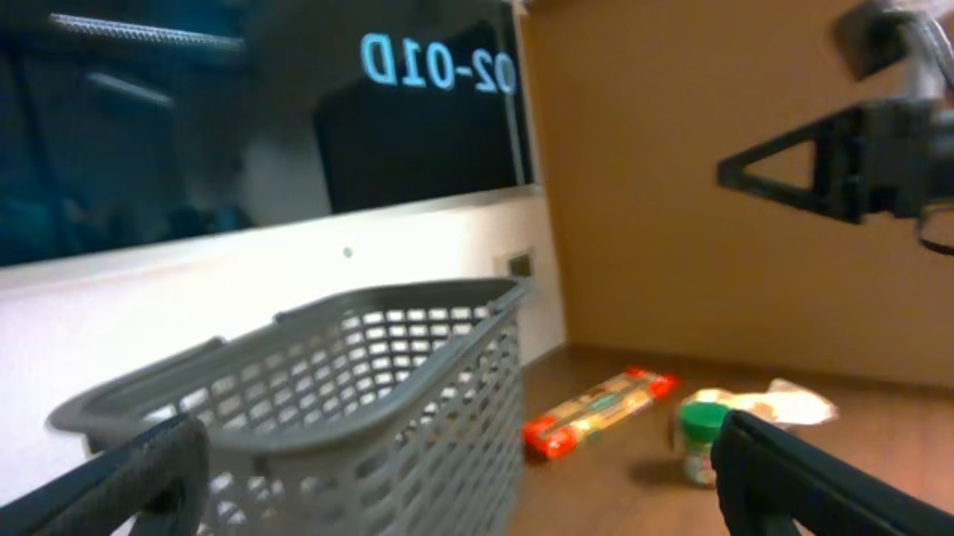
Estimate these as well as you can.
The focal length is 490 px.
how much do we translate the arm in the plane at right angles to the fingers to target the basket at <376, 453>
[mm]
left by 63 and down by 163
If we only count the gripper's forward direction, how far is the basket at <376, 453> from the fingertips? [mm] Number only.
149
